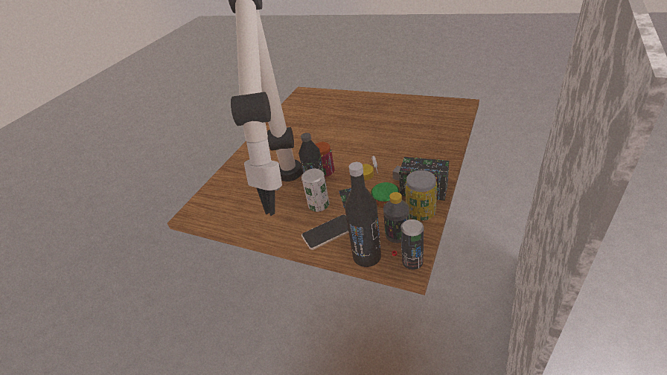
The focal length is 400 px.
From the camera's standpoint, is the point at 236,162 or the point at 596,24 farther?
the point at 236,162

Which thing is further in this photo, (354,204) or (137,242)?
(137,242)

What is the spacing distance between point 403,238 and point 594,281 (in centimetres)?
148.9

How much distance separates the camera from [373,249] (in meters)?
0.986

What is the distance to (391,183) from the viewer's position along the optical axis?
1207 millimetres

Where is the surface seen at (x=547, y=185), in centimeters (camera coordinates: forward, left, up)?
(133.7, -72.3, 0.6)

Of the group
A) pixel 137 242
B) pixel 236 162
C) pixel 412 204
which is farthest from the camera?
pixel 137 242

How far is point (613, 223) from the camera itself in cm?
214.5

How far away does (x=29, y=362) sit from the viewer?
78.02 inches

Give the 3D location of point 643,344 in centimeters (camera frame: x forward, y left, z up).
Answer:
(165.2, -129.4, -65.4)

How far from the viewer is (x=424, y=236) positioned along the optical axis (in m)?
1.076

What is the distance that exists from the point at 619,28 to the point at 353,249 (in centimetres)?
70.0

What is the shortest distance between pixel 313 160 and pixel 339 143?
290 mm

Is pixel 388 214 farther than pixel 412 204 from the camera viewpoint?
No

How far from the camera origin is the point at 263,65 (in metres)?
1.103

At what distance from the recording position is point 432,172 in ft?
3.711

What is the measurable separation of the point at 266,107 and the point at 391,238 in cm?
47.7

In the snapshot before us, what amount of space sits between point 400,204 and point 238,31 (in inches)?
22.90

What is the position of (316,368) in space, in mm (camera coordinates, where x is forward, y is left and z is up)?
(1761, 74, -806)

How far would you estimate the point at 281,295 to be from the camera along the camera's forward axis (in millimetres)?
2086

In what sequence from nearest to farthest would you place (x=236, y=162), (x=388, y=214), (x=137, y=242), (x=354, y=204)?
1. (x=354, y=204)
2. (x=388, y=214)
3. (x=236, y=162)
4. (x=137, y=242)

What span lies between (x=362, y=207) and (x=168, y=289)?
1.730 m

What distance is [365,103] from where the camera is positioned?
167.7 cm
